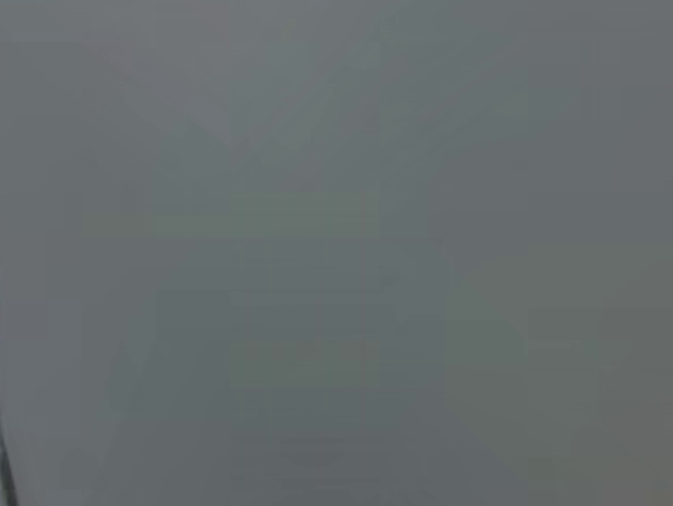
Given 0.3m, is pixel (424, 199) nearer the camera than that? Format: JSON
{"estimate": false}
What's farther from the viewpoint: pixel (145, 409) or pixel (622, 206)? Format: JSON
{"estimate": "pixel (145, 409)"}
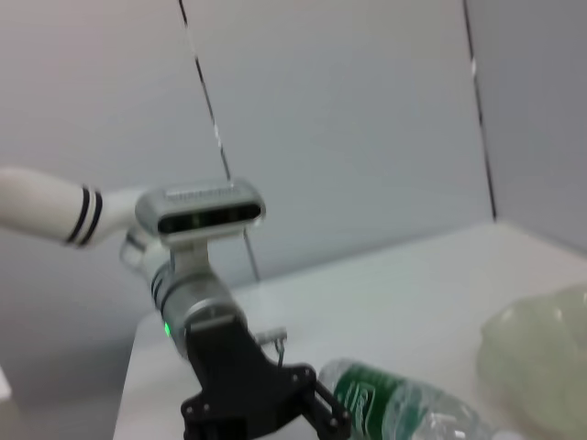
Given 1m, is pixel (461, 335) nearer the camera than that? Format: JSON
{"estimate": true}
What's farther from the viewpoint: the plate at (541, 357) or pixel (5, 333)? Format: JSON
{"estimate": "pixel (5, 333)"}
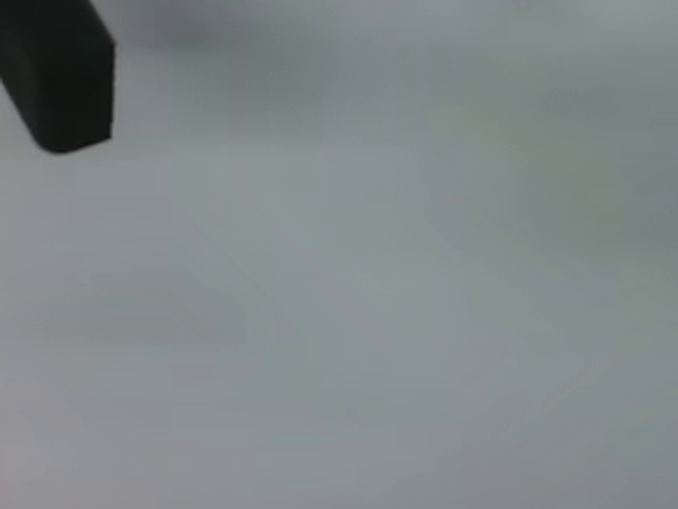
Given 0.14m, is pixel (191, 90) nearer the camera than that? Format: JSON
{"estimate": false}
